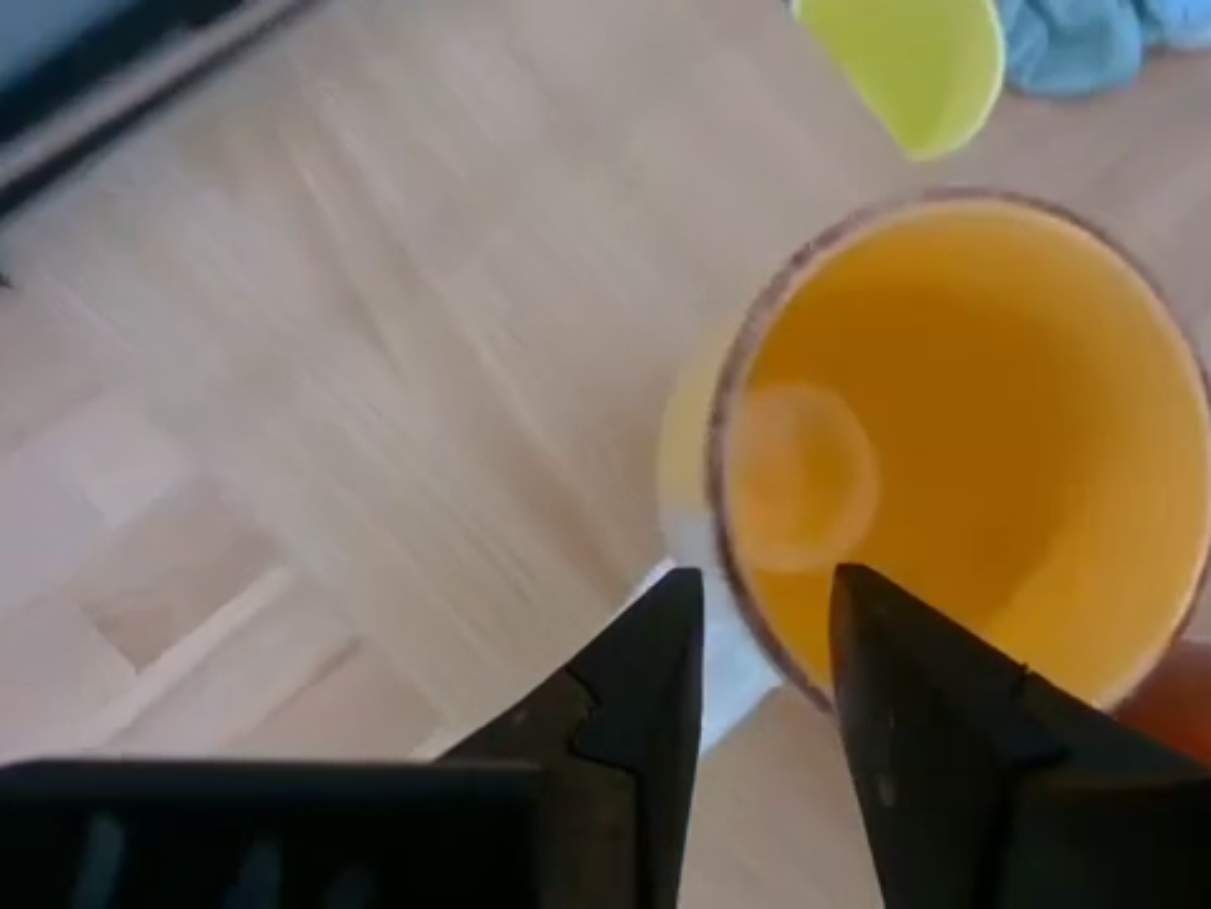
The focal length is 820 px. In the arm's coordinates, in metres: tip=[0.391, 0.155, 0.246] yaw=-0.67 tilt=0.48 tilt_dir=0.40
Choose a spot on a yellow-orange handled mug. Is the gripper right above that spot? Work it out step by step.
Yellow-orange handled mug: pixel (942, 417)
Going straight down, the gripper lands at: (633, 564)
Gap right in the picture ≈ 0.054 m
Gap up in the picture ≈ 0.033 m
Picture right, in the arm's axes = (cos(yaw), sin(yaw)) = (cos(-0.67), sin(-0.67)) = (0.784, -0.621)
Picture up, in the arm's axes = (-sin(yaw), cos(yaw)) = (0.621, 0.784)
Move = gap right * picture right + gap up * picture up = 0.054 * (0.784, -0.621) + 0.033 * (0.621, 0.784) = (0.063, -0.008) m
Goal = tip + move = (0.391, 0.155) + (0.063, -0.008) = (0.454, 0.147) m
Length of the move = sqrt(0.063^2 + (-0.008)^2) = 0.064 m
Lined up (within 0.02 m)? 0.064 >= 0.02, so no
